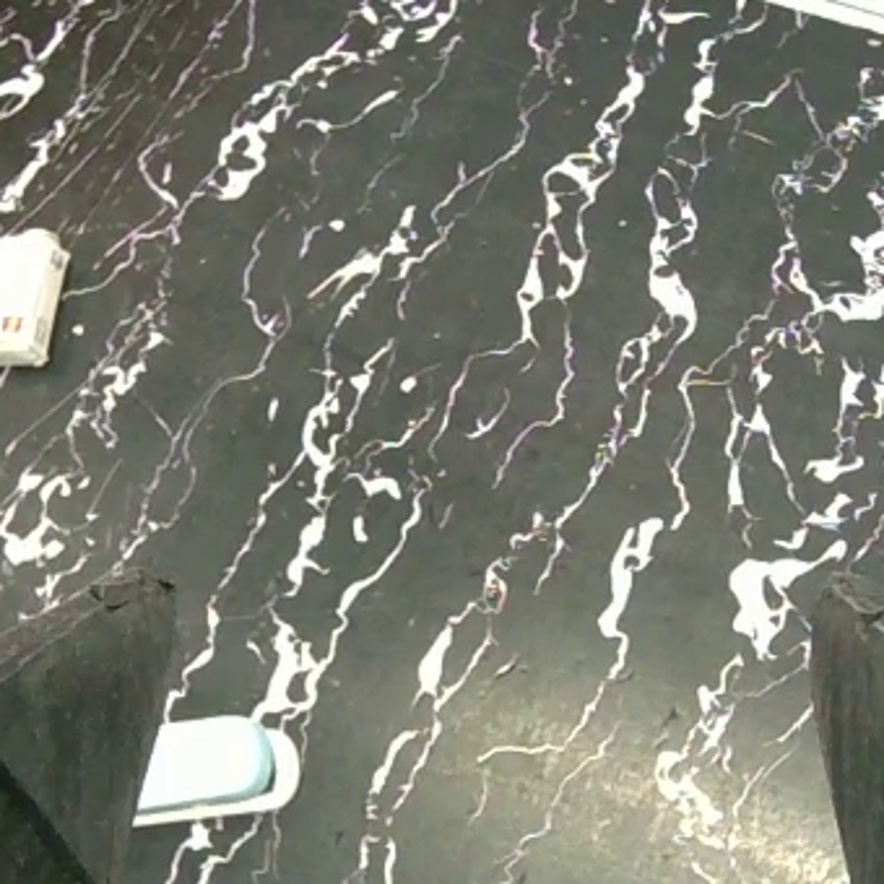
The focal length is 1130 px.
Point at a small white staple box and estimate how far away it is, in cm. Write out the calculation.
Location: (24, 271)
Endpoints: (5, 365), (32, 230)
Apparent size = sqrt((32 - 5)^2 + (365 - 230)^2) = 138 px
True size: about 6.4 cm
Depth = focal length * true size / apparent size = 1130 * 6.4 / 138 = 52.4 cm
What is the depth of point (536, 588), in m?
0.453
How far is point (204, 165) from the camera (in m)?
0.540
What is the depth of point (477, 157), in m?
0.532
